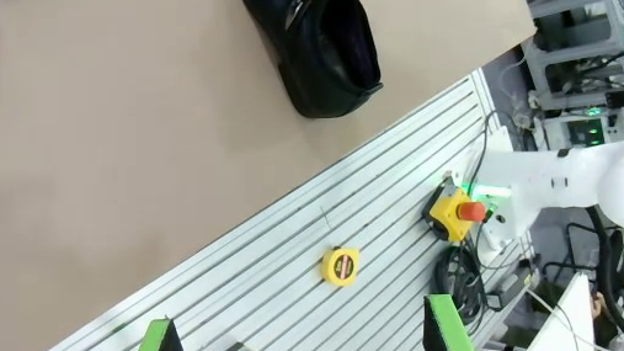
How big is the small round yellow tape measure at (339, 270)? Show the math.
Actual size ≈ 5.7 cm
Endpoints: (338, 284), (342, 248)
Size in the image = √((342 − 338)² + (284 − 248)²) = 36 px
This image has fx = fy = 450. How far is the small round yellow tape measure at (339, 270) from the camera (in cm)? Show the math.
Depth = focal length × actual size / size in the image = 450 × 5.7 / 36 = 71.2 cm
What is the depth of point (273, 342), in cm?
65.0
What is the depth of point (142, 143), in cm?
40.8
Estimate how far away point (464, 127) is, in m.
0.89
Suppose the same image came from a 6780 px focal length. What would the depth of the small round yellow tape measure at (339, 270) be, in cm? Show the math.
Depth = focal length × actual size / size in the image = 6780 × 5.7 / 36 = 1073.5 cm
